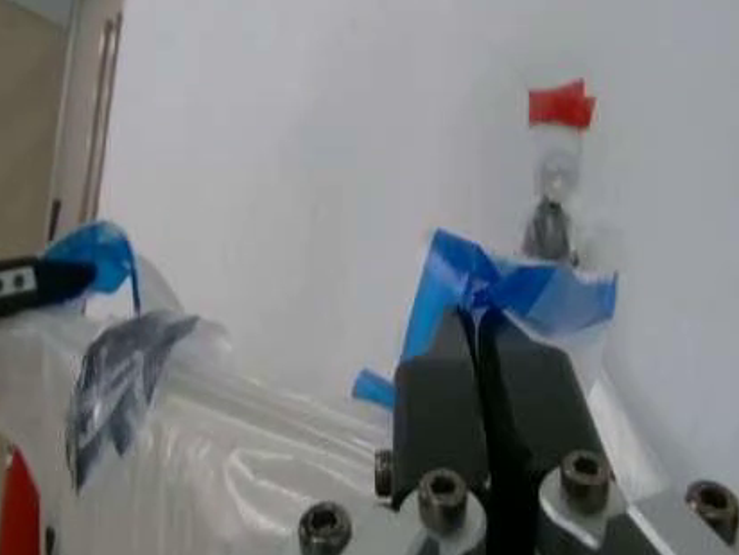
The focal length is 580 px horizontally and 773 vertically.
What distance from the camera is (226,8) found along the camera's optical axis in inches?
33.14

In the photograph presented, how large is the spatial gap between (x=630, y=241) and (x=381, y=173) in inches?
10.43

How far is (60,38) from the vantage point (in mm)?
2217

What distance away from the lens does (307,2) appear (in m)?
0.73

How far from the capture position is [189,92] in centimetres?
87.0

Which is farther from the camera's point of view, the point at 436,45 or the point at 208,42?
the point at 208,42

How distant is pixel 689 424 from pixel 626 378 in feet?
0.17

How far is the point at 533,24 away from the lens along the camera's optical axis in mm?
531

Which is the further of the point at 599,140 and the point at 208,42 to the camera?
the point at 208,42

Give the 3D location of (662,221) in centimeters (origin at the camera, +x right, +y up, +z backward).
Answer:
(22.3, 3.2, -43.2)

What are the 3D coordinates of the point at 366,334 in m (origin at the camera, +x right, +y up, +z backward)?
(-0.002, -0.045, -0.596)

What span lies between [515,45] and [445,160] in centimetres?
10.1

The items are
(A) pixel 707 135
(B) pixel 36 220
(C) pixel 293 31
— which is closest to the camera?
(A) pixel 707 135

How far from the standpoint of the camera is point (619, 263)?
1.467ft

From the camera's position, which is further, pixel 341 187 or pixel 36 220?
pixel 36 220

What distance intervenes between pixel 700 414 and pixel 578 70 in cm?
23.5

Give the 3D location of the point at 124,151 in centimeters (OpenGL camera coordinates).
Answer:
(-38.7, 14.7, -96.2)

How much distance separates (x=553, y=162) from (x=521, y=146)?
3.5 centimetres

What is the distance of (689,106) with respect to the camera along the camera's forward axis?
0.43 metres

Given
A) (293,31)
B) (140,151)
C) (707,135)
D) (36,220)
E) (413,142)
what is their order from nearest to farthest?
(707,135), (413,142), (293,31), (140,151), (36,220)

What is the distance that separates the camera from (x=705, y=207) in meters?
0.41

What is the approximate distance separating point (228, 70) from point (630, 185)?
1.832 ft

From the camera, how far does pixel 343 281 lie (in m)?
0.63
